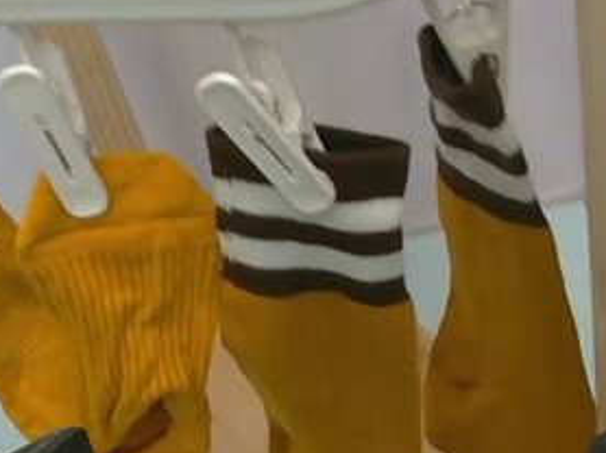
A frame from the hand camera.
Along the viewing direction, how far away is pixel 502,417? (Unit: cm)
32.5 centimeters.
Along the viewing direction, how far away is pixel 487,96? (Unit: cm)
25.7 centimeters.
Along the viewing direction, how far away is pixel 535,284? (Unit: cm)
28.9 centimeters.
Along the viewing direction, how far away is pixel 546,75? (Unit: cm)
83.6 centimeters.
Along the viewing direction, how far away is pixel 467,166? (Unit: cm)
27.5 centimeters.
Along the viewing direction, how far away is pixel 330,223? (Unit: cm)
26.6 centimeters.
